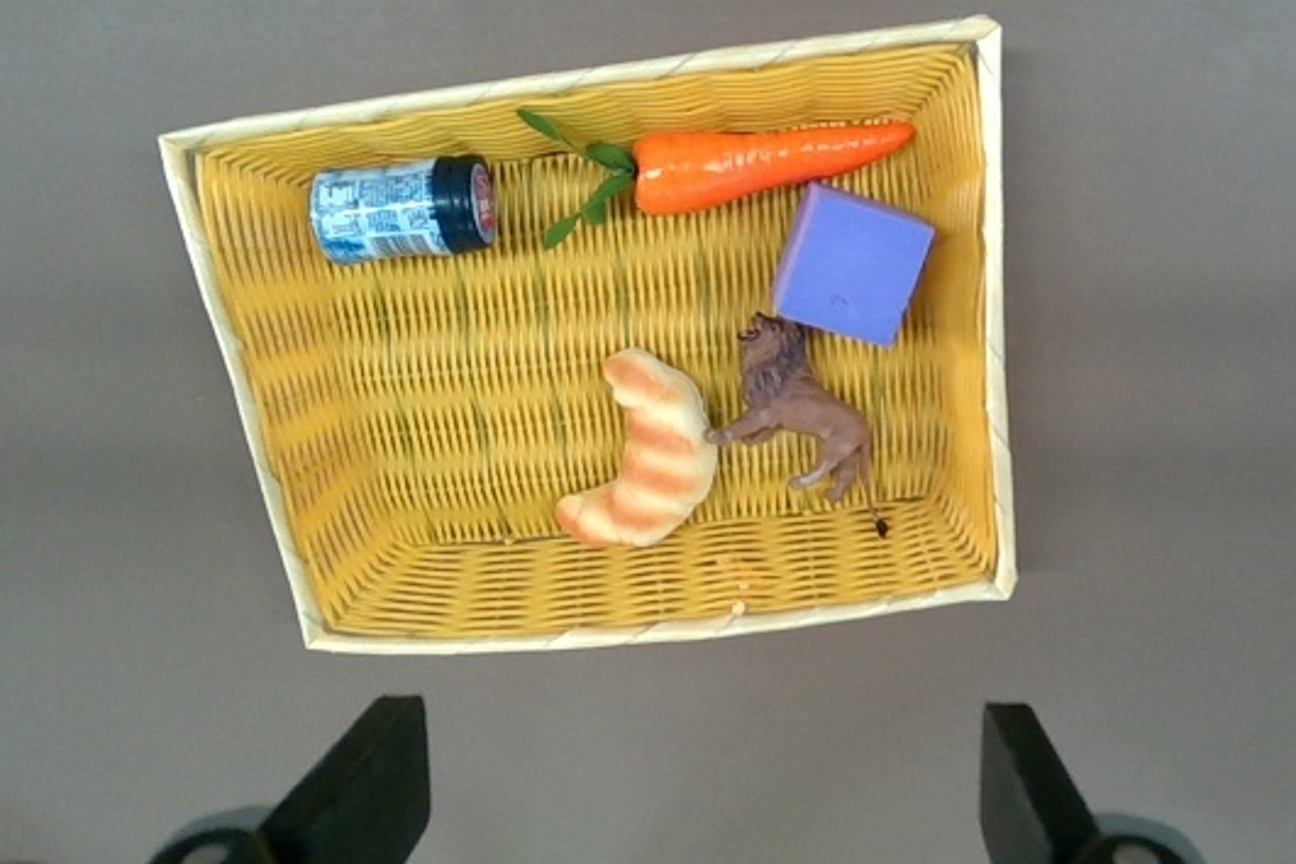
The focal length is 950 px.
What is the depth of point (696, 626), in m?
0.500
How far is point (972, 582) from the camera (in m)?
0.496
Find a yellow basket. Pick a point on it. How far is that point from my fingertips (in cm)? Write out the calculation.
Where the fingertips would meet: pixel (715, 723), depth: about 16.4 cm
Yellow basket: pixel (233, 328), depth: about 46.1 cm
Forward = object depth - fingertip depth = 46.1 - 16.4 = 29.7 cm
Right of the fingertips: about -25.7 cm
Down from the fingertips: about -8.5 cm
Total distance = sqrt(forward^2 + right^2 + down^2) = sqrt(29.7^2 + (-25.7)^2 + (-8.5)^2) = 40.2 cm
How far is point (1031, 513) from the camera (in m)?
0.547
